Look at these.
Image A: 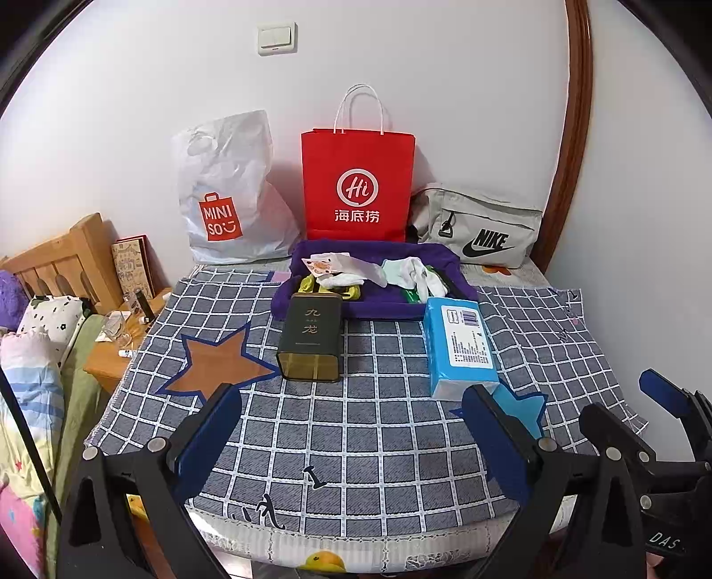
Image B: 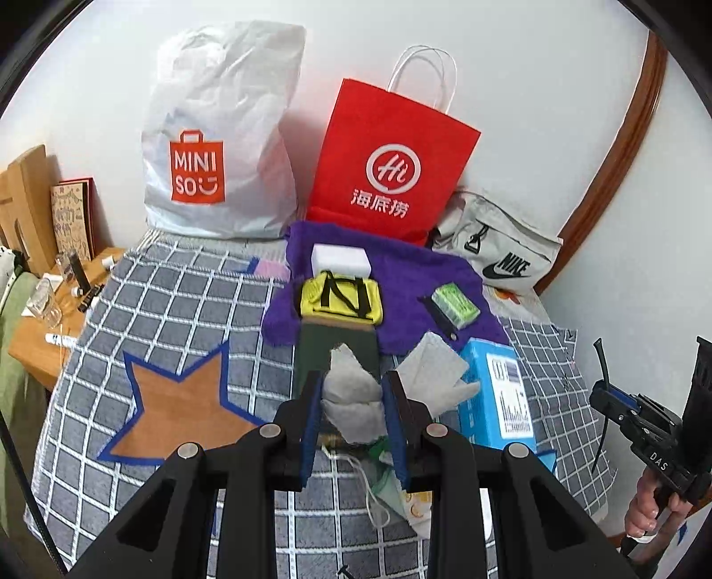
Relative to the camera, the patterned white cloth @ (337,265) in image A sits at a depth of 49.2 centimetres.
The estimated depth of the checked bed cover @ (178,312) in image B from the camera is 28.5 centimetres.
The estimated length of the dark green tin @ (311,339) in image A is 13.1 centimetres.
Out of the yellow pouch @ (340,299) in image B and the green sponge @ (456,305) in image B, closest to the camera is the yellow pouch.
